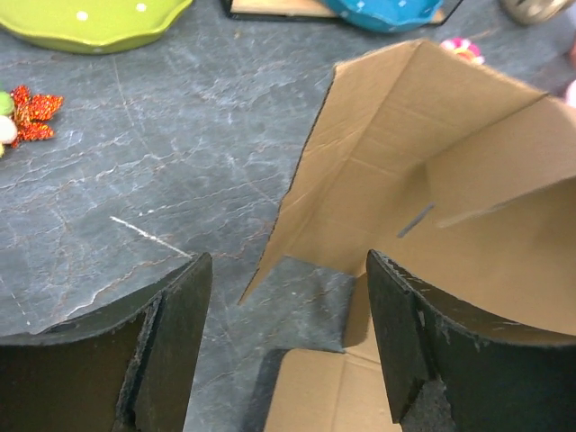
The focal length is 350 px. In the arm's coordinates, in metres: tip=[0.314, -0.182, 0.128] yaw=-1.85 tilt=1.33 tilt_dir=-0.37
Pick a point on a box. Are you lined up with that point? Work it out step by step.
Box: pixel (436, 162)
Where the gripper would land if it went straight down: (239, 309)
Error right in the picture: about 0.076 m
Error up in the picture: about 0.056 m
Picture right, in the arm's axes = (cos(yaw), sin(yaw)) = (cos(-1.85), sin(-1.85)) = (-0.276, -0.961)
Picture up, in the arm's axes = (-sin(yaw), cos(yaw)) = (0.961, -0.276)
Move = error right * picture right + error up * picture up = 0.076 * (-0.276, -0.961) + 0.056 * (0.961, -0.276) = (0.033, -0.088) m
Target = tip + move = (0.314, -0.182) + (0.033, -0.088) = (0.347, -0.270) m
Distance to move = sqrt(0.033^2 + (-0.088)^2) = 0.094 m
Lined up (within 0.02 m)? 0.094 >= 0.02, so no
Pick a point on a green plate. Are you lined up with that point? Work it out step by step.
Green plate: pixel (75, 26)
Where the gripper would land if it went straight down: (239, 309)
Error right in the picture: about -0.148 m
Error up in the picture: about 0.211 m
Picture right, in the arm's axes = (cos(yaw), sin(yaw)) = (cos(-1.85), sin(-1.85)) = (-0.276, -0.961)
Picture up, in the arm's axes = (-sin(yaw), cos(yaw)) = (0.961, -0.276)
Move = error right * picture right + error up * picture up = -0.148 * (-0.276, -0.961) + 0.211 * (0.961, -0.276) = (0.244, 0.084) m
Target = tip + move = (0.314, -0.182) + (0.244, 0.084) = (0.558, -0.098) m
Distance to move = sqrt(0.244^2 + 0.084^2) = 0.258 m
Lined up (within 0.02 m)? 0.258 >= 0.02, so no
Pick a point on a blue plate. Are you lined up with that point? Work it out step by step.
Blue plate: pixel (374, 15)
Where the gripper would land if it went straight down: (239, 309)
Error right in the picture: about 0.116 m
Error up in the picture: about 0.298 m
Picture right, in the arm's axes = (cos(yaw), sin(yaw)) = (cos(-1.85), sin(-1.85)) = (-0.276, -0.961)
Picture up, in the arm's axes = (-sin(yaw), cos(yaw)) = (0.961, -0.276)
Move = error right * picture right + error up * picture up = 0.116 * (-0.276, -0.961) + 0.298 * (0.961, -0.276) = (0.254, -0.194) m
Target = tip + move = (0.314, -0.182) + (0.254, -0.194) = (0.568, -0.376) m
Distance to move = sqrt(0.254^2 + (-0.194)^2) = 0.320 m
Lined up (within 0.02 m)? 0.320 >= 0.02, so no
